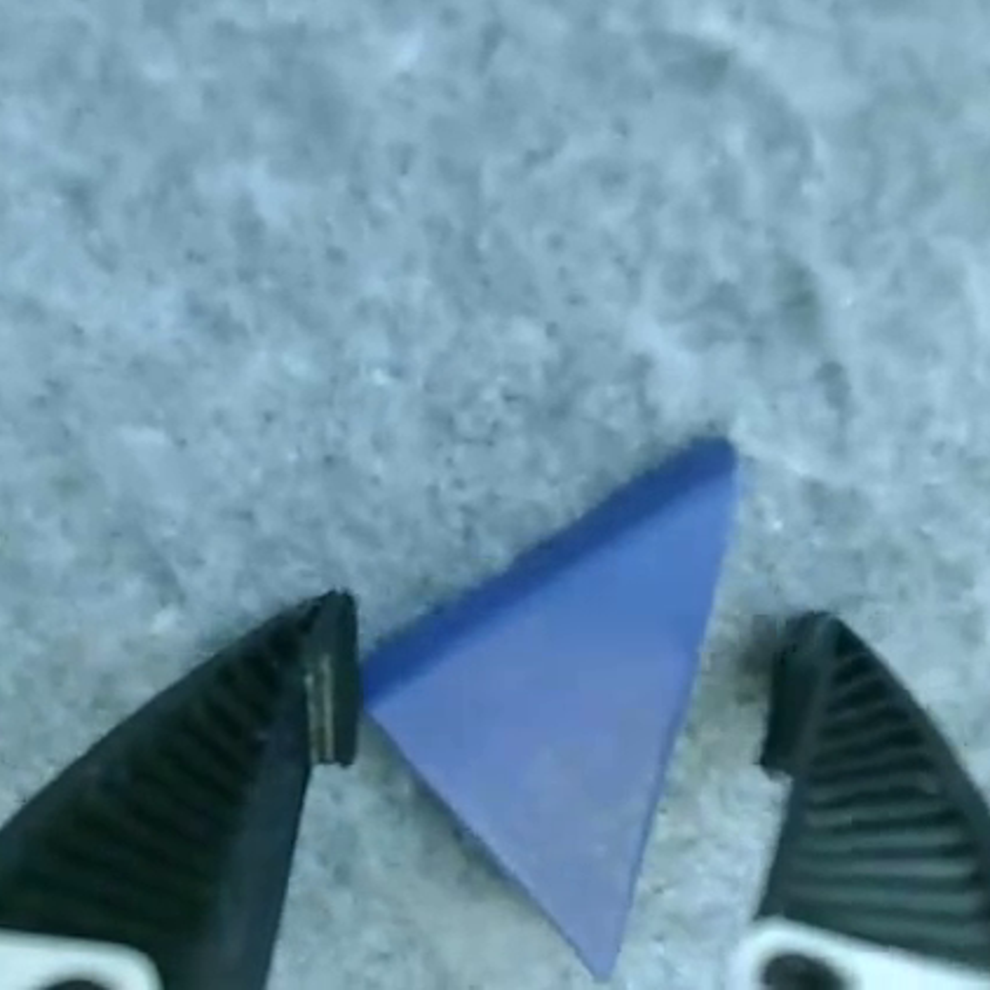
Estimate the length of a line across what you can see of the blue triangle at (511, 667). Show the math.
True span ≈ 3.0 cm
Endpoints: (398, 636), (683, 715)
Span in the image = √((683 − 398)² + (715 − 636)²) = 296 px
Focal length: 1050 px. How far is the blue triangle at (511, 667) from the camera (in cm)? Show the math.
Depth = focal length × true span / span in the image = 1050 × 3.0 / 296 = 10.6 cm
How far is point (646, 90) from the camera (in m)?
0.096
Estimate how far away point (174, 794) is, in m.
0.091
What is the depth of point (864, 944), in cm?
7.8
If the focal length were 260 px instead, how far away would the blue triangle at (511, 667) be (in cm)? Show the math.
Depth = focal length × true span / span in the image = 260 × 3.0 / 296 = 2.6 cm
